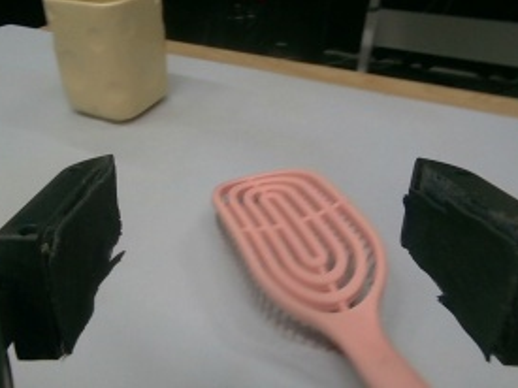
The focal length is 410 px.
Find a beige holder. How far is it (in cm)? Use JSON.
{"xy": [102, 14], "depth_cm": 32.7}
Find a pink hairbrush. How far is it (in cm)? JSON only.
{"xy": [307, 242], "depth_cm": 21.9}
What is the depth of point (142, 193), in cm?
30.2
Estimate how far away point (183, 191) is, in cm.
30.4
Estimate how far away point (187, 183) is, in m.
0.31
